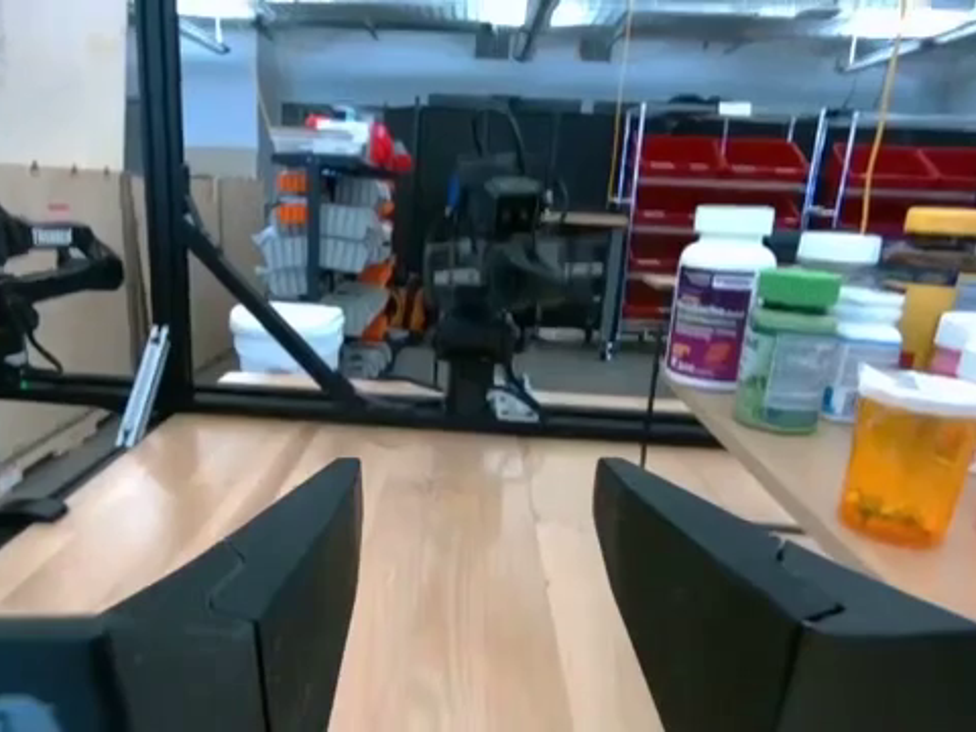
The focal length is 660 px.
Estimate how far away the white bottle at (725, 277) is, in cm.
46.2
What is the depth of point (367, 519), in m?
0.57
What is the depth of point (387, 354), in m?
3.46
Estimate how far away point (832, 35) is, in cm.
434.7
